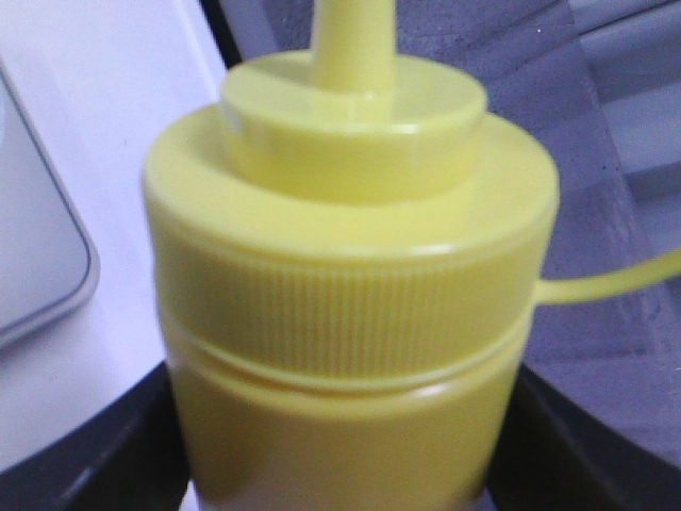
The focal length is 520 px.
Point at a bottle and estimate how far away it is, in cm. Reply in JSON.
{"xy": [351, 220], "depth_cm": 6.3}
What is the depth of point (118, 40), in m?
0.32
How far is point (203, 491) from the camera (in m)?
0.06
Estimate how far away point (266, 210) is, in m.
0.07
